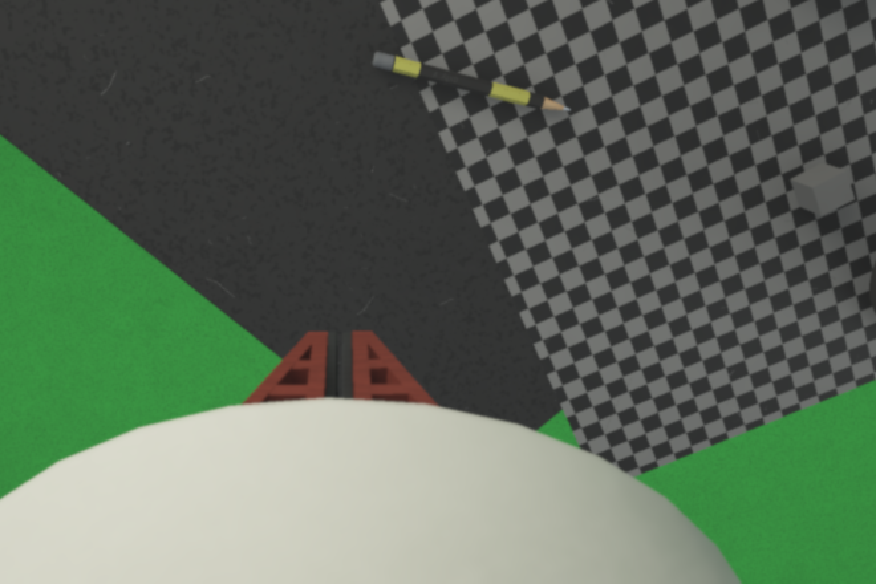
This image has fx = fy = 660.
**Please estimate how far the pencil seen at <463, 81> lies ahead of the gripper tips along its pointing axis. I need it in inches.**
approximately 9.6 in

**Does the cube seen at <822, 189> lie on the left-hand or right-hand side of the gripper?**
right

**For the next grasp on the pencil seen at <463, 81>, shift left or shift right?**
right

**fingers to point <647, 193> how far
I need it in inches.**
approximately 12.0 in

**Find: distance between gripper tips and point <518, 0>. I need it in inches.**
approximately 10.7 in

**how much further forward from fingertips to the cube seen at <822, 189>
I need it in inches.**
approximately 9.3 in

